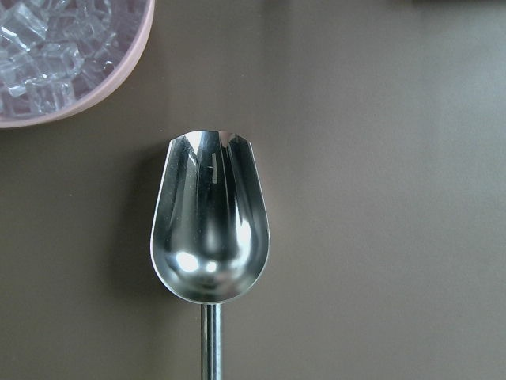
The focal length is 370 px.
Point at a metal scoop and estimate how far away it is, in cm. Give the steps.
Location: (209, 233)
Edge pixels: (151, 255), (267, 255)
Apparent size = 267 − 151 = 116 px
Real size ≈ 9.6 cm
Distance from the camera = focal length × real size ÷ apparent size = 370 × 9.6 ÷ 116 = 30.6 cm
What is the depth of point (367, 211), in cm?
35.4
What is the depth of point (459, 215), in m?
0.361
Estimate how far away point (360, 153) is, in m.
0.351
